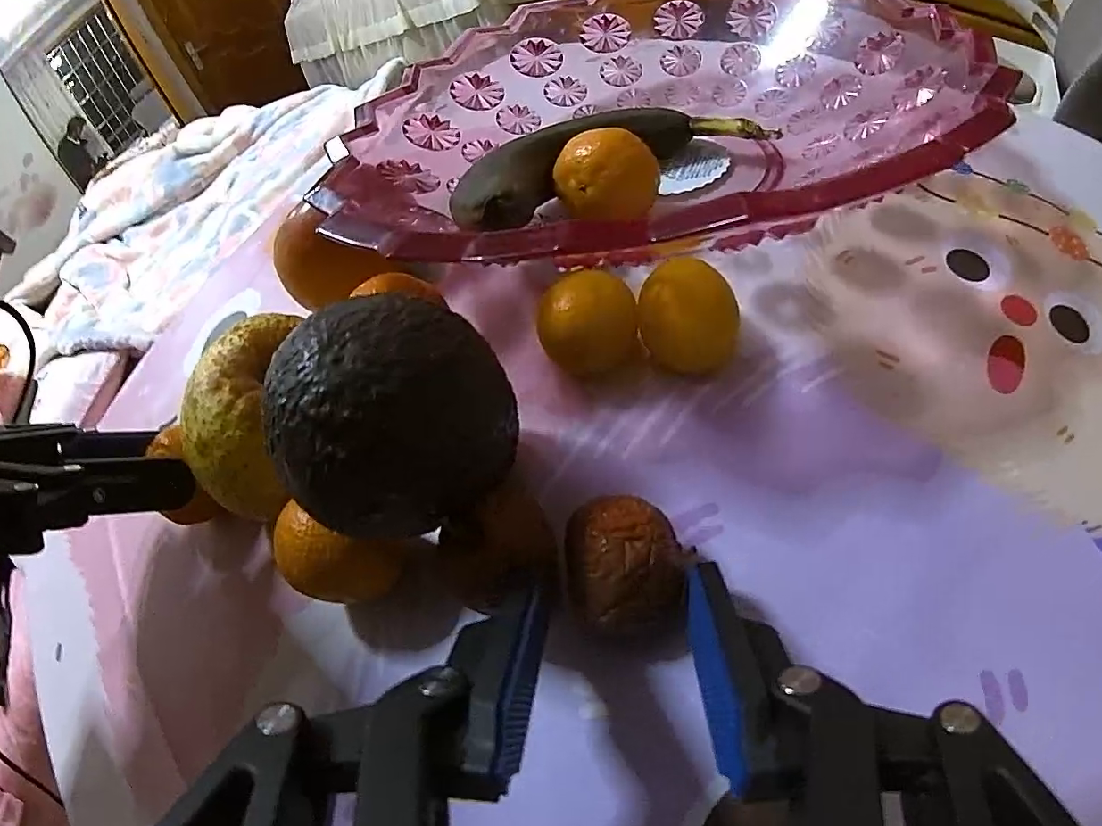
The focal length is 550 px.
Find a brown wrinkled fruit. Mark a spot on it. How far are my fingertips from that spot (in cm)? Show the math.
Where the fingertips would meet: at (620, 585), depth: about 12.9 cm
Brown wrinkled fruit: at (624, 580), depth: about 11.5 cm
Forward = object depth - fingertip depth = 11.5 - 12.9 = -1.4 cm
Right of the fingertips: about 0.1 cm
Down from the fingertips: about -0.5 cm
Distance = sqrt(forward^2 + right^2 + down^2) = sqrt((-1.4)^2 + 0.1^2 + (-0.5)^2) = 1.5 cm
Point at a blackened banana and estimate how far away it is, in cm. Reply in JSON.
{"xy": [517, 174], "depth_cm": 16.5}
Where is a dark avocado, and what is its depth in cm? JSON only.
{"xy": [392, 419], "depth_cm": 9.4}
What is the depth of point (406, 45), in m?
1.324
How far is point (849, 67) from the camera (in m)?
0.198
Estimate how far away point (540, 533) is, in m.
0.129
